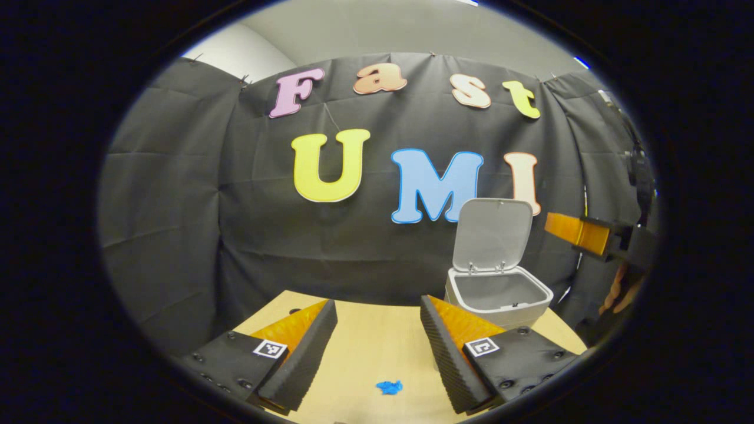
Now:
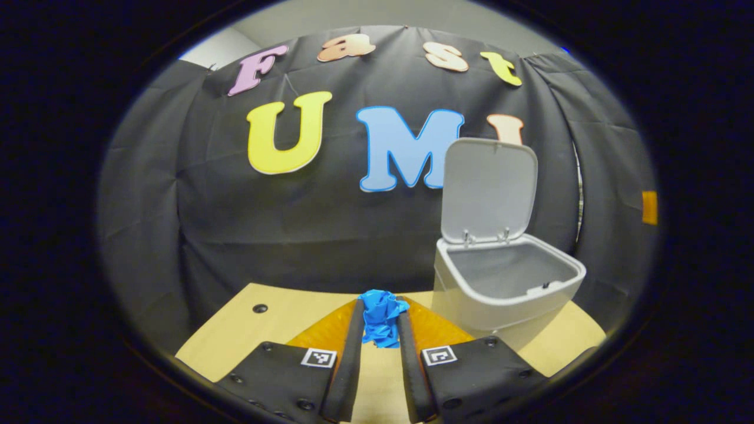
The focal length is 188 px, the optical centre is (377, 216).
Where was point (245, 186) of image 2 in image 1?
[290, 207]
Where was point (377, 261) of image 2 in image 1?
[400, 278]
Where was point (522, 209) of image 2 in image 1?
[517, 249]
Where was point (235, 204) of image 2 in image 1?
[279, 223]
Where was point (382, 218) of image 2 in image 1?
[407, 245]
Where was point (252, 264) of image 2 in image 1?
[289, 274]
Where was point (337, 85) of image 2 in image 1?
[373, 121]
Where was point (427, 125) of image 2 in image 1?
[451, 167]
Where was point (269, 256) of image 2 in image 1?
[307, 269]
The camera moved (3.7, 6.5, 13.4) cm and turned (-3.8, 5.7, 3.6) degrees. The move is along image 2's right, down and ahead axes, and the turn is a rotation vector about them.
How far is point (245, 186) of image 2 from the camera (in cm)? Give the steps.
Match in image 1: (290, 207)
Lens distortion: too large to triangulate
Depth ≈ 55.7 cm
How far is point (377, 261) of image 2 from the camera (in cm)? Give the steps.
Match in image 1: (400, 278)
Lens distortion: too large to triangulate
Depth ≈ 63.9 cm
